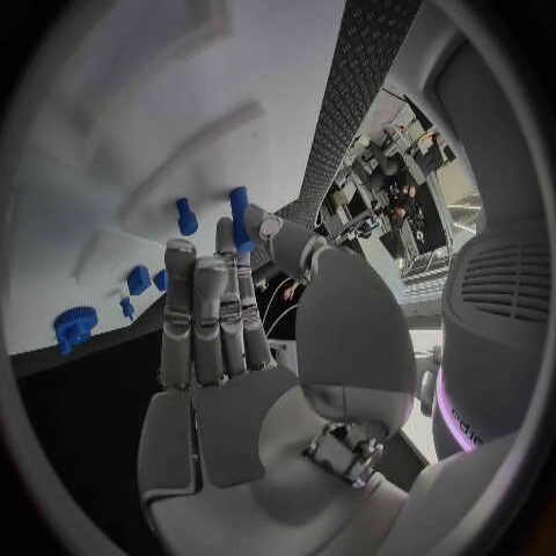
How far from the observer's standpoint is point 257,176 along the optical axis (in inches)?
5.19

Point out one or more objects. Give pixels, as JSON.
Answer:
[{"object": "blue peg", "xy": [240, 217]}, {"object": "board", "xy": [104, 152]}]

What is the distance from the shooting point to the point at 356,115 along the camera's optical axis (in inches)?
4.88

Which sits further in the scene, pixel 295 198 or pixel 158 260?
pixel 295 198

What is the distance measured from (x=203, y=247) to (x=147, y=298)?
4.97 inches

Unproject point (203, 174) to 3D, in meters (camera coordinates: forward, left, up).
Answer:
(0.090, 0.048, 0.056)

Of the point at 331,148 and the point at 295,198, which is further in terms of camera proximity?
the point at 295,198

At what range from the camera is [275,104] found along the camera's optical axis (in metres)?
0.08

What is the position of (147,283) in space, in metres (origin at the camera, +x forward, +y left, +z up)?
(0.119, 0.122, -0.005)

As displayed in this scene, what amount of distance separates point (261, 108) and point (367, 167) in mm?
2771

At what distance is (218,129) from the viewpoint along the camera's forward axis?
70 mm

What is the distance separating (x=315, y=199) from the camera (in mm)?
301

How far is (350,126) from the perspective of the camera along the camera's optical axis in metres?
0.14

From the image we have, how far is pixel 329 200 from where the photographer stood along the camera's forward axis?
1109mm

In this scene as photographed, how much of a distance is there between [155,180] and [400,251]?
338.7 centimetres

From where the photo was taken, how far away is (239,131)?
7.9 cm

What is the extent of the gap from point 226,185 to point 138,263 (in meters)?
0.10

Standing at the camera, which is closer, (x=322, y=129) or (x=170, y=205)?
(x=170, y=205)
